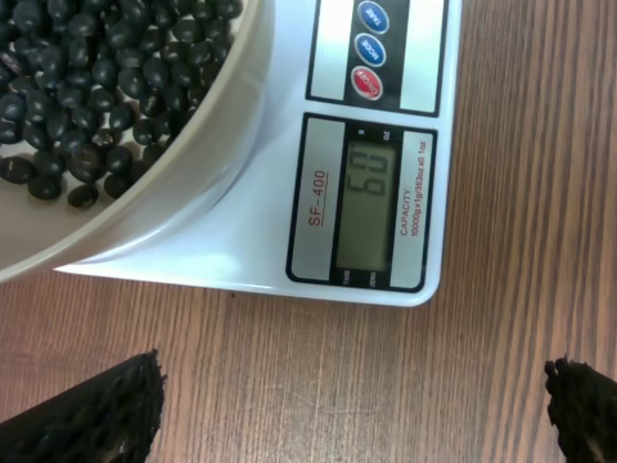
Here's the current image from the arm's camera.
Prompt: Would the tool's pointing direction hit within 3 centimetres of the scale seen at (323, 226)? Return a boolean.
Response: True

